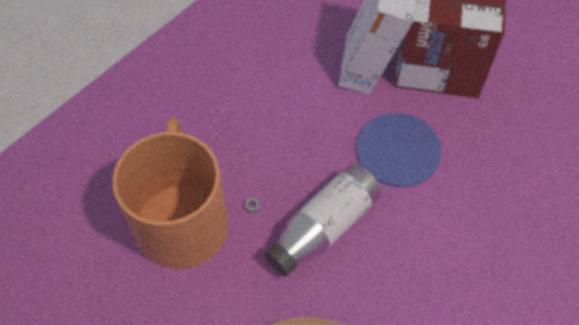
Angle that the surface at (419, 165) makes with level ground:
0°
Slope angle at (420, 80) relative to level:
90°
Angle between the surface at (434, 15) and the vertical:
90°
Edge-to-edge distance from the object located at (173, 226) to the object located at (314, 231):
4.4 centimeters
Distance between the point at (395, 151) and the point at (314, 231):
14.2 centimeters
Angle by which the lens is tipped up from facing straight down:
30°
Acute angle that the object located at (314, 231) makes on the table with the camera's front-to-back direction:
45°
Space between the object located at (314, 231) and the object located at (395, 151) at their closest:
1.8 centimeters
